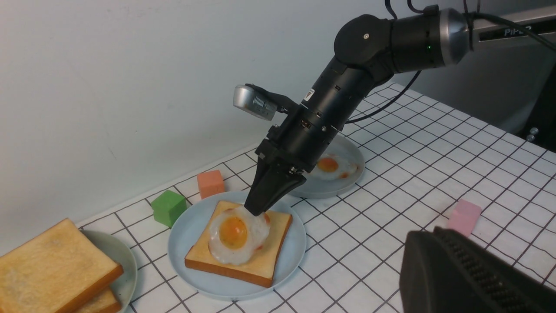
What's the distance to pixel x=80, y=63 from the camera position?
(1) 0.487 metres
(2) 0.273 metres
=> 1
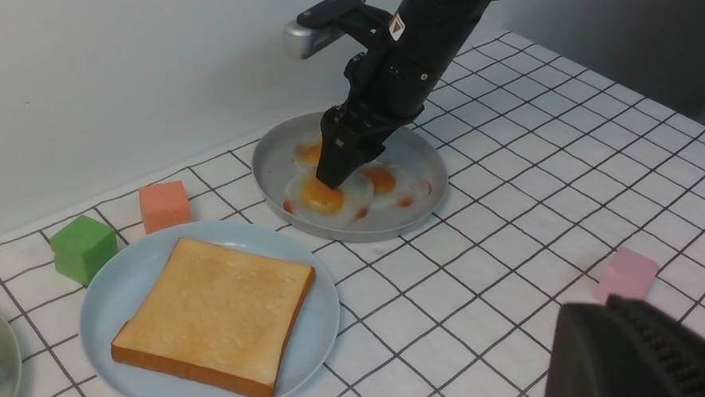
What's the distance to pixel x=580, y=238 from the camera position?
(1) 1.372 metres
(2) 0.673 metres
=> 2
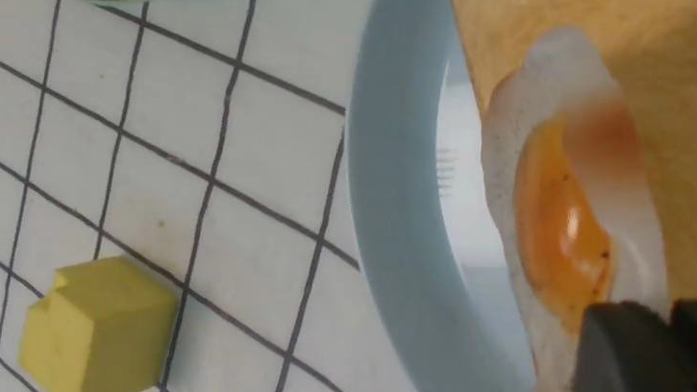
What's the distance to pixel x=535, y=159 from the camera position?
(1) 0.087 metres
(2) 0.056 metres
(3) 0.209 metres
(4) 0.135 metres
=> 4
